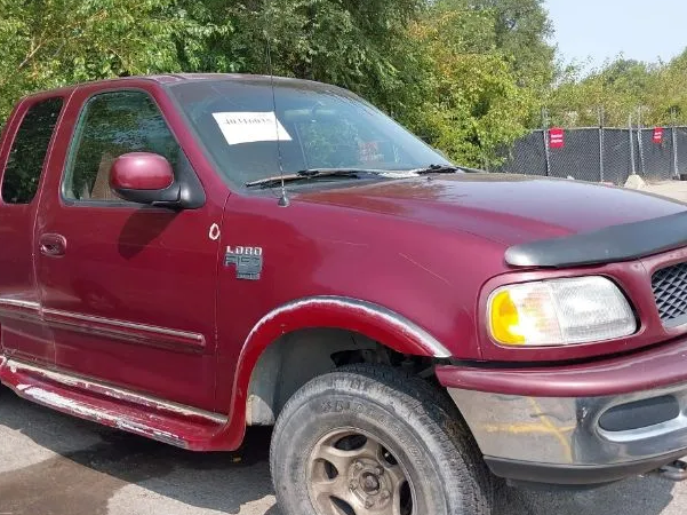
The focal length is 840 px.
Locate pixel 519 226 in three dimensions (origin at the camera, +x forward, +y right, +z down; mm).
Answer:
(2826, 587, -104)

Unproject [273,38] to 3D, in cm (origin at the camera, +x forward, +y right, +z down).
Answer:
(1222, -101, -316)

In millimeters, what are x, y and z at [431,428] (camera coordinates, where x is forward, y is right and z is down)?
(2788, 294, 572)

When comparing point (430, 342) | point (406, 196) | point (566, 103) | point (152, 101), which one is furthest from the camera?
point (566, 103)

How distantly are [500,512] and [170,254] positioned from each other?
1.88 metres

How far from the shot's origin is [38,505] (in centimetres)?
390

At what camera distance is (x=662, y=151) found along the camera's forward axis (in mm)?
28601

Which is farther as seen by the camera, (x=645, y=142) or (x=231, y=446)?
(x=645, y=142)

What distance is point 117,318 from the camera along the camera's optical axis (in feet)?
12.4

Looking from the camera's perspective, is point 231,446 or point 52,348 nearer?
point 231,446

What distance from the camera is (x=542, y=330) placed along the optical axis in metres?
2.66

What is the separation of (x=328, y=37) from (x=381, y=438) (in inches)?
430

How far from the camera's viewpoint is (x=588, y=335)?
8.81 feet

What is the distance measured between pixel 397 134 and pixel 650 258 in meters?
1.86

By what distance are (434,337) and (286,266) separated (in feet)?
2.22

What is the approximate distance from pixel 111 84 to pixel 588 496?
3051 mm

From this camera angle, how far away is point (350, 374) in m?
2.99

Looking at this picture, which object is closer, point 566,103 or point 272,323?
point 272,323

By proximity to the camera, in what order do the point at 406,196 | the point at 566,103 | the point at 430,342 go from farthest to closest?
the point at 566,103
the point at 406,196
the point at 430,342

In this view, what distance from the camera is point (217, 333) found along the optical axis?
335 centimetres

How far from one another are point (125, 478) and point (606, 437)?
2.58 m

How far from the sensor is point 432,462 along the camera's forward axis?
2779 millimetres

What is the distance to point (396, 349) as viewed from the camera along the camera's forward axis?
283 cm
